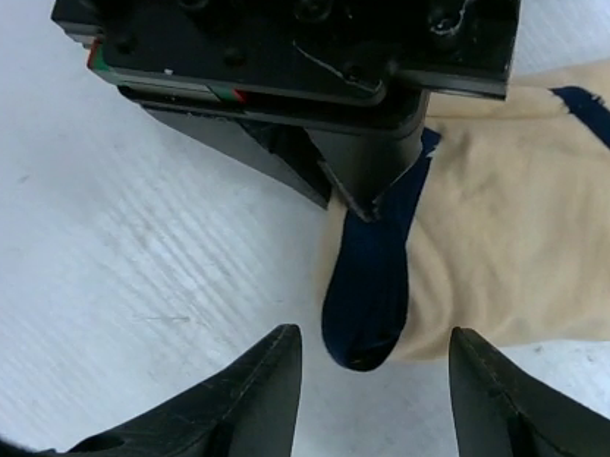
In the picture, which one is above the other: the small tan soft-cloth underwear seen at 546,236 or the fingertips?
The small tan soft-cloth underwear seen at 546,236 appears above the fingertips in the picture.
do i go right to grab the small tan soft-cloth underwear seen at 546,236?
yes
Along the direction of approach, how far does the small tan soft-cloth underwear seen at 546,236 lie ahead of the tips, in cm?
It's 4.8 cm.
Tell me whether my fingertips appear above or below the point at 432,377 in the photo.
In the photo, the fingertips are above the point at 432,377.
